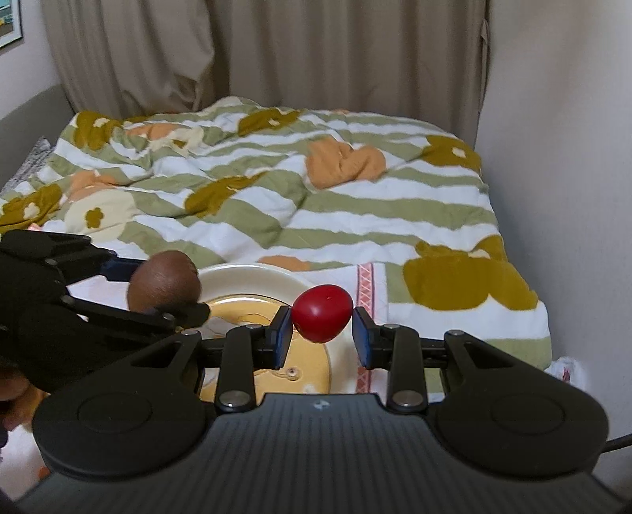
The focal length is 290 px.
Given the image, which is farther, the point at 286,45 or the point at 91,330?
the point at 286,45

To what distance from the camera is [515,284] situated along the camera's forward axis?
1.226 ft

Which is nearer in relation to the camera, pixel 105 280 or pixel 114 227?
pixel 105 280

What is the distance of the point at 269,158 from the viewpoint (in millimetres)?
810

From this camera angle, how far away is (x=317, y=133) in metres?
0.90

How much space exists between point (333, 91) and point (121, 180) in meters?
0.92

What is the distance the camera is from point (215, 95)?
3.926 ft

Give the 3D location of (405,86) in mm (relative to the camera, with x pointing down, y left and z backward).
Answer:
(-676, -371, -1113)

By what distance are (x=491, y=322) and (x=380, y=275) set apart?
194 millimetres

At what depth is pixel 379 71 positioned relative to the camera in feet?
3.52

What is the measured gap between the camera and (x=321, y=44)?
1018 mm

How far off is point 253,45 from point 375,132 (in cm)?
66.1

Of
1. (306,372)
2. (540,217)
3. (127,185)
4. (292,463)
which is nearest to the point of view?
(292,463)

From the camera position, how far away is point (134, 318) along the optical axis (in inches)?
5.17

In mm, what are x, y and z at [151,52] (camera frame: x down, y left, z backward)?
(-855, 756, -958)

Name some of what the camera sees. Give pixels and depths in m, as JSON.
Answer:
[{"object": "glossy red tomato", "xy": [323, 312], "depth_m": 0.135}]

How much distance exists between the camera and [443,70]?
1010 mm

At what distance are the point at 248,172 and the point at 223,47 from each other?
724 millimetres
